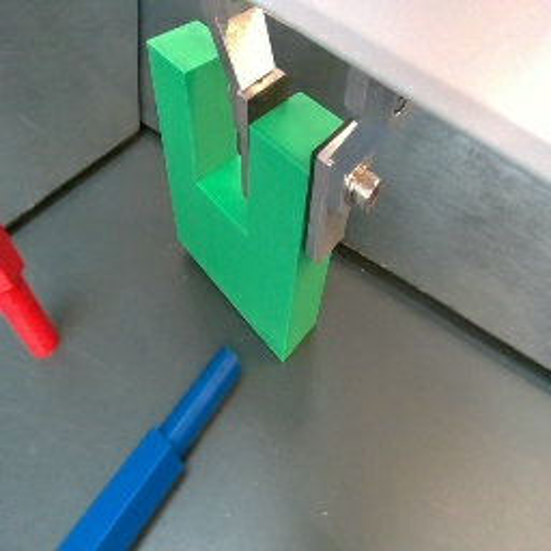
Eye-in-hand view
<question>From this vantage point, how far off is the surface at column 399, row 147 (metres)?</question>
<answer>0.215 m.</answer>
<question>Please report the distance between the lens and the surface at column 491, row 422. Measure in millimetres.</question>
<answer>174 mm.</answer>
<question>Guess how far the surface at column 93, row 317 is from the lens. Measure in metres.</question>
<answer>0.208 m.</answer>
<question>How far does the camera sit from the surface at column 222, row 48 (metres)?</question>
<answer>0.125 m.</answer>
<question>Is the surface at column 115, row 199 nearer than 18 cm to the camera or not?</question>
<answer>Nope.</answer>
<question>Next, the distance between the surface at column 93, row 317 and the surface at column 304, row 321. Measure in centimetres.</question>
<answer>13.0 cm.</answer>
